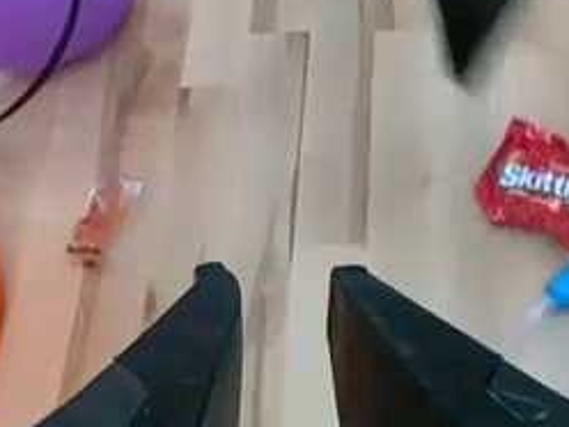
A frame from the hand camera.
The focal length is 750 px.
What depth does the camera see pixel [421, 42] at (inches)?
19.7
Determine whether pixel [427, 373] is positioned farther from the camera than pixel [35, 242]. (Y/N)
N.
Can you tell me whether pixel [212, 42] or pixel [44, 12] is closer to the camera?
pixel [44, 12]
Depth reading at pixel [129, 3] (inches)?
20.7
In this picture, how far from the camera is pixel [209, 164] (inches)?
19.1
Any idea how far pixel [44, 12] is from pixel [129, 3] (inches)?
3.5
